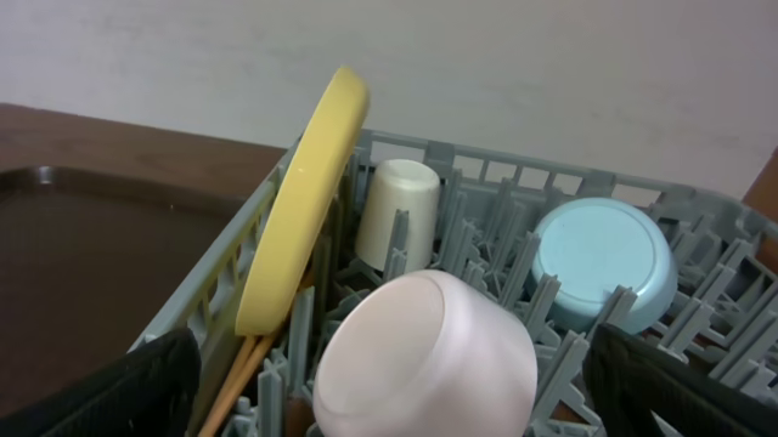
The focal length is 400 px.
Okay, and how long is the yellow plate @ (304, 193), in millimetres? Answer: 149
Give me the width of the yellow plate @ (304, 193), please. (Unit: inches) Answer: 1.0
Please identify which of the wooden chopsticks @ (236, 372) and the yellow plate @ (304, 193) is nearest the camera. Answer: yellow plate
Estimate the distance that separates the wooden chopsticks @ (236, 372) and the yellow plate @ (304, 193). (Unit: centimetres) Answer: 13.6
